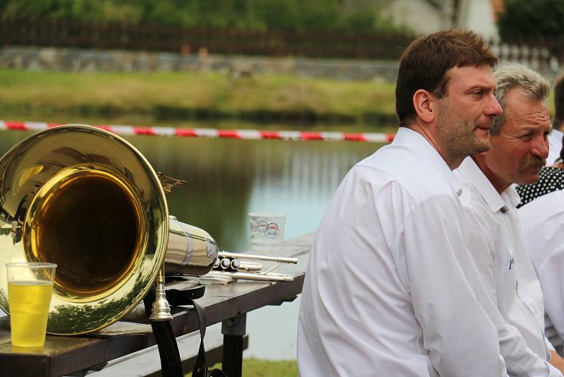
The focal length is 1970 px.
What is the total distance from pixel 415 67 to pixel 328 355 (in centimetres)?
82

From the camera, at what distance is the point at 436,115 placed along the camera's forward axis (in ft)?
16.2

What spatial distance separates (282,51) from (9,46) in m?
7.64

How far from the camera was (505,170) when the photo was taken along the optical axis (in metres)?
6.23

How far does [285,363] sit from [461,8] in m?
71.1

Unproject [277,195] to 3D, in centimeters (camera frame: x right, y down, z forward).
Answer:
(-5, 8, 2028)

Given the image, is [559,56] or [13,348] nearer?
[13,348]

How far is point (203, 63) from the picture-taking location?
53.4 meters

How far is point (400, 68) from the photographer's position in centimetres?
512

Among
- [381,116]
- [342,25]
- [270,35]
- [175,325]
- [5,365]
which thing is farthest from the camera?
[342,25]

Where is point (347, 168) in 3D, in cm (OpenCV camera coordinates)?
(89, -27, 2667)

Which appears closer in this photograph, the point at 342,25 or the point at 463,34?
the point at 463,34

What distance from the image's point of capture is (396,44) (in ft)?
183

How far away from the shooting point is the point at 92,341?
408cm

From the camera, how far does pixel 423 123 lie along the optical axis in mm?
4957

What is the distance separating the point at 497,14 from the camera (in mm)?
62531

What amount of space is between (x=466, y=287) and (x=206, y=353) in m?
3.97

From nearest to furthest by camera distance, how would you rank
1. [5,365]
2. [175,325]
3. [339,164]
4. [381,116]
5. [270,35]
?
1. [5,365]
2. [175,325]
3. [339,164]
4. [381,116]
5. [270,35]

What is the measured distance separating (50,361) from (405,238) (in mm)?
941

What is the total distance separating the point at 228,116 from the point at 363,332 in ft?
141

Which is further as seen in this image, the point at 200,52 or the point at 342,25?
the point at 342,25

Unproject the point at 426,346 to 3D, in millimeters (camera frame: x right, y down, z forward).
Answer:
(325, 357, 4441)

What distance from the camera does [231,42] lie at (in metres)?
54.7
